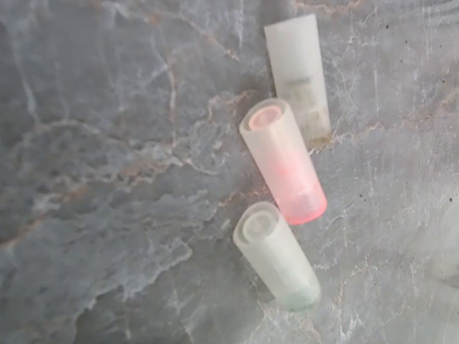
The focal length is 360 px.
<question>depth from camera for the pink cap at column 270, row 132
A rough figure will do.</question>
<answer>roughly 0.10 metres</answer>
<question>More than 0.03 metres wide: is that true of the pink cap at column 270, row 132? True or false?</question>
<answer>false</answer>
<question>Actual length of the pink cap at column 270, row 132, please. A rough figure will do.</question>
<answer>roughly 0.04 metres</answer>
